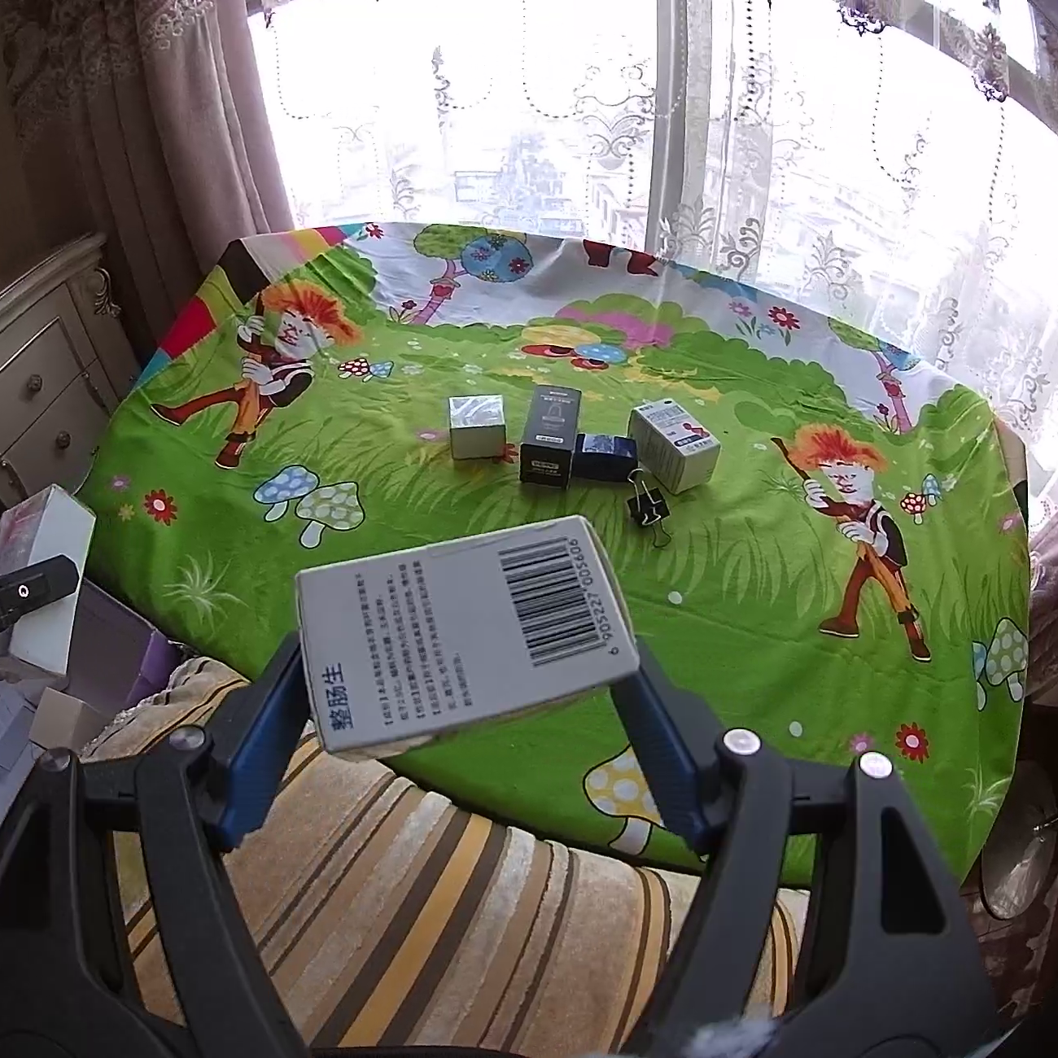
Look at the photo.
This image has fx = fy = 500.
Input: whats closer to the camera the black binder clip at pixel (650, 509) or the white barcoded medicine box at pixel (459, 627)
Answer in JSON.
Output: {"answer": "white barcoded medicine box"}
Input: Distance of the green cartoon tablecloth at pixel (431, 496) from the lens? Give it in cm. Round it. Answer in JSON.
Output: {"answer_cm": 37}
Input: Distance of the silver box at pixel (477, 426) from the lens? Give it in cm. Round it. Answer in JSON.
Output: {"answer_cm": 38}
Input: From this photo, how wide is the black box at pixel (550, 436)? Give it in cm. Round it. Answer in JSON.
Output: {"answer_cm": 4}
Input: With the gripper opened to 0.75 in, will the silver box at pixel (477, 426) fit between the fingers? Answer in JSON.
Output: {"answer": false}
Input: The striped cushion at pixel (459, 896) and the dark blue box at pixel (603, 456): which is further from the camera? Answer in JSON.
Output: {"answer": "dark blue box"}
